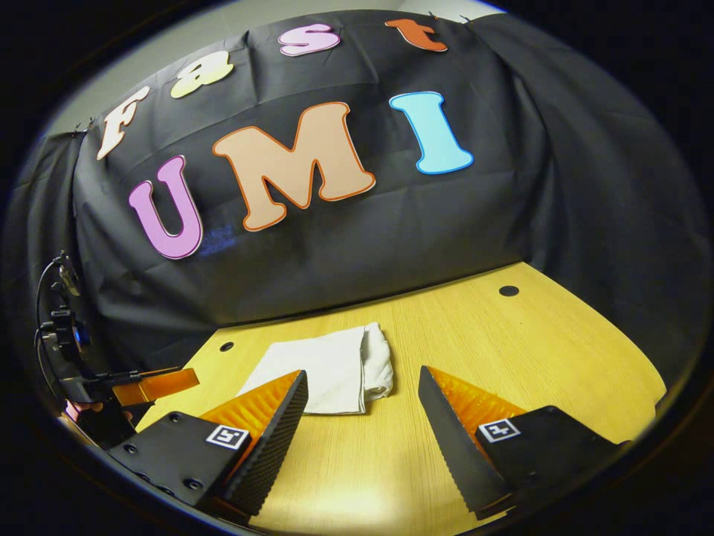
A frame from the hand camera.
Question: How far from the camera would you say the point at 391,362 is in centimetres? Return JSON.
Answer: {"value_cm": 44.7}

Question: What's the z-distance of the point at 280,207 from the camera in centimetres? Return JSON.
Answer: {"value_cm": 56.1}

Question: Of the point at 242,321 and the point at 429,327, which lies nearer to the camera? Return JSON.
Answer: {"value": "point at 429,327"}

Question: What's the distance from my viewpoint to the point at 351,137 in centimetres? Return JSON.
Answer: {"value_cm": 52.1}

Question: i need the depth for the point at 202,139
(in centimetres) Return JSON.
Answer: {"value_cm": 44.9}

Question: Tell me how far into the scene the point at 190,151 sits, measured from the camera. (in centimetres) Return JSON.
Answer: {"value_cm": 45.4}

